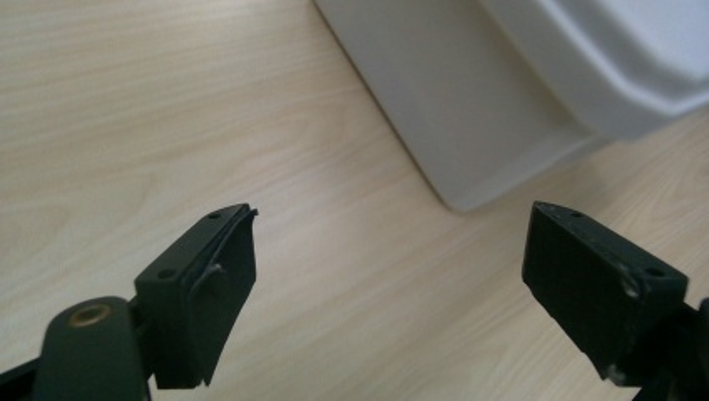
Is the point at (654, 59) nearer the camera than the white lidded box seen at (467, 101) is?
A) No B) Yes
B) Yes

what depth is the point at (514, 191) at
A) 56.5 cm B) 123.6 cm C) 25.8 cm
C) 25.8 cm

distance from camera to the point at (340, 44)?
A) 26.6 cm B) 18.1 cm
A) 26.6 cm

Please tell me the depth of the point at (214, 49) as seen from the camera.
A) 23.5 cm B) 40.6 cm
A) 23.5 cm

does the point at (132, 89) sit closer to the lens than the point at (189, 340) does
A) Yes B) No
B) No

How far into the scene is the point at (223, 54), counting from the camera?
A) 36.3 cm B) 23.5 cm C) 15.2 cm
B) 23.5 cm

